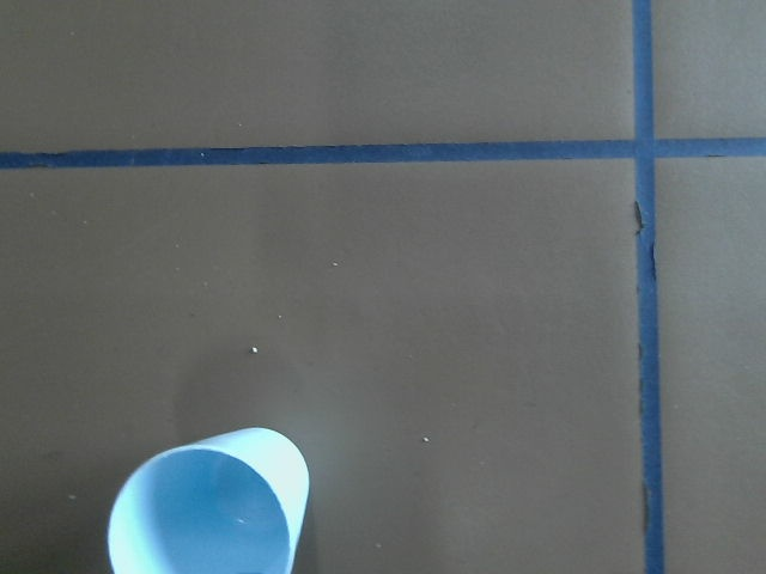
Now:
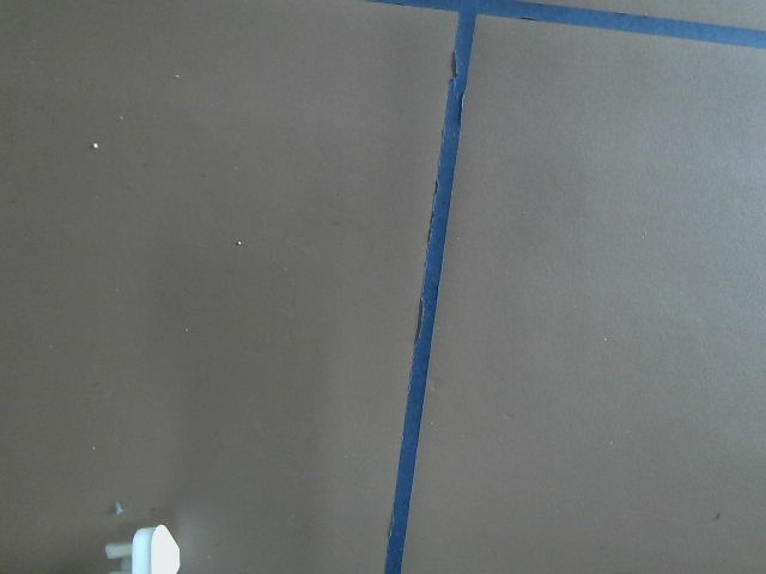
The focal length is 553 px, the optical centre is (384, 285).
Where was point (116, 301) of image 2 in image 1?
hidden
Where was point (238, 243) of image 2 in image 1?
[423, 439]
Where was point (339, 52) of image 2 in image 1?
[509, 217]
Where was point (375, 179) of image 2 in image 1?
[568, 350]
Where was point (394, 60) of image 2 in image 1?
[571, 218]
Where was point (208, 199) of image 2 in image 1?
[384, 393]
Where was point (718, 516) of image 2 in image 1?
out of view
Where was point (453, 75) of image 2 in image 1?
[639, 227]
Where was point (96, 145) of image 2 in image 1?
[255, 349]
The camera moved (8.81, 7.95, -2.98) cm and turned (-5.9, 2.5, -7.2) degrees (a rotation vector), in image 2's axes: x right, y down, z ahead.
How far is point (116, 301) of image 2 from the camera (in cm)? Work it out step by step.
Match in image 1: hidden, so can't triangulate
Depth ≈ 34.3 cm
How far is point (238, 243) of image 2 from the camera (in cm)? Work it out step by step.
Match in image 1: (423, 439)
Lens distortion: small
Without the rotation = (423, 439) rotated by (5.9, -2.5, 7.2) degrees = (383, 381)
Disparity in x = 383 − 238 = 145 px
Pixels from centre = 383 − 384 = -1 px
Depth = (focal length × move right − pixels from centre × move ahead) / disparity = (553 × 8.81 − (-1) × (-2.98)) / 145 = (4871.93 − 2.98) / 145 = 4868.95 / 145 = 33.6 cm
